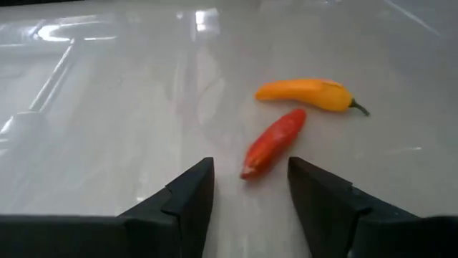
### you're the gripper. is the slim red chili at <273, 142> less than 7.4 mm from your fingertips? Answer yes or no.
No.

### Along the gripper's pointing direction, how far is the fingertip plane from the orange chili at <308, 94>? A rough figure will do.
~3 cm.

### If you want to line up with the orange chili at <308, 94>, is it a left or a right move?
Right.

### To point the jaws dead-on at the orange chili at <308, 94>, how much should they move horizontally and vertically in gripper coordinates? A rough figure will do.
Right: 3 cm; up: 3 cm.

